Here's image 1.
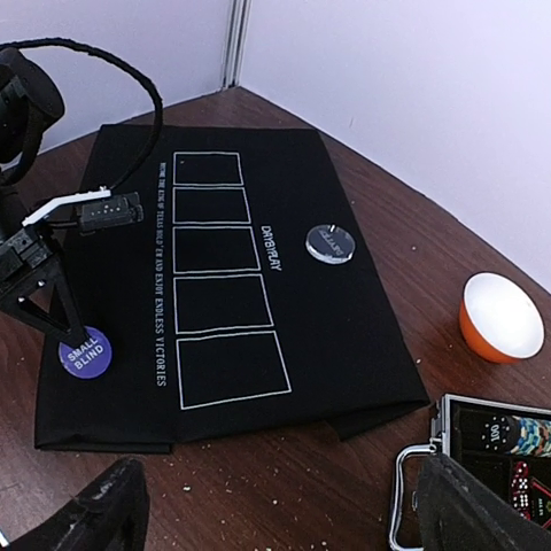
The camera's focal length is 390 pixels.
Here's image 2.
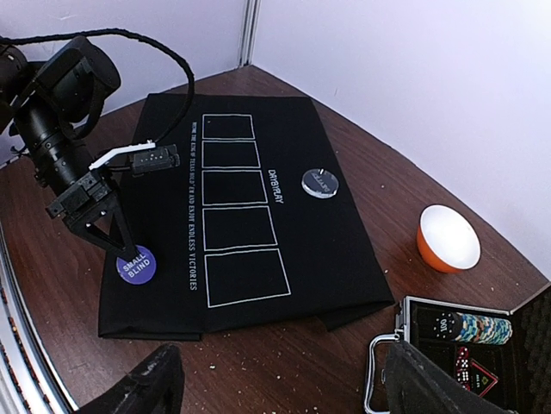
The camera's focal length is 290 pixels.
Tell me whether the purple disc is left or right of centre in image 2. Left.
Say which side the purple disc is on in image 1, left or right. Left.
